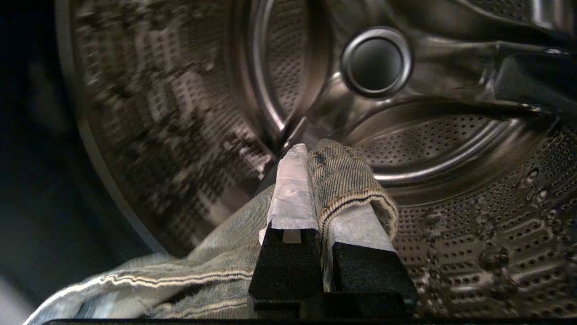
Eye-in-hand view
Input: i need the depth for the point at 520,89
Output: roughly 44.2 cm
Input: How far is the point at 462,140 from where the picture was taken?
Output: roughly 51.1 cm
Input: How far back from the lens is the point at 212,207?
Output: roughly 44.7 cm
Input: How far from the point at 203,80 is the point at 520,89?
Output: roughly 49.7 cm
